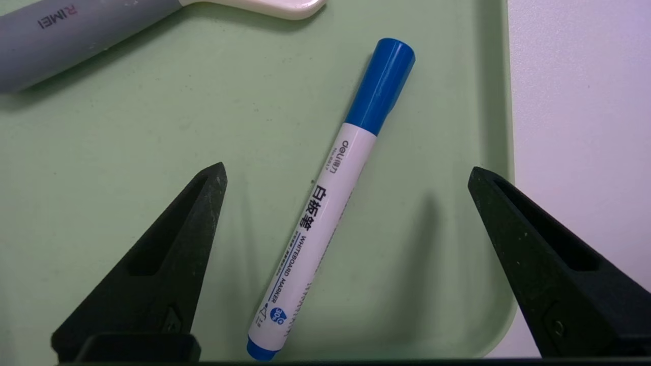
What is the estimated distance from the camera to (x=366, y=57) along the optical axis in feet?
0.471

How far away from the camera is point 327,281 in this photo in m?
0.150

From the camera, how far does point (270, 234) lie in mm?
148

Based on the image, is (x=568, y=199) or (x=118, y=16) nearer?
(x=118, y=16)

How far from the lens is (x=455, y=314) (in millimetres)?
154

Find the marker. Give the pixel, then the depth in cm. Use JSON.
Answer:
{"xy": [316, 228], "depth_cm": 13.4}

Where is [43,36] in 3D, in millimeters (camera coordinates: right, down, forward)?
(-102, -54, 118)

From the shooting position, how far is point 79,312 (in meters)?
0.064

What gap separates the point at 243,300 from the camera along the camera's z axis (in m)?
0.150

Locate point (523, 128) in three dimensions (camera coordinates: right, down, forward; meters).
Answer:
(0.092, -0.026, 0.151)

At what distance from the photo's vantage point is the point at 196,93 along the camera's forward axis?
0.142m

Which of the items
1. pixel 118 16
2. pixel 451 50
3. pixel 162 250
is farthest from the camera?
pixel 451 50

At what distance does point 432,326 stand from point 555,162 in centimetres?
9.6

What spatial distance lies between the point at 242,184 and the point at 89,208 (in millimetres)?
69

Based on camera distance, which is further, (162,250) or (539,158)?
(539,158)

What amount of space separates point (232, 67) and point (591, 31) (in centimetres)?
16.4

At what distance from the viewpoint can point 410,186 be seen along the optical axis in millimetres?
149

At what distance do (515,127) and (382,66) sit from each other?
0.071 metres
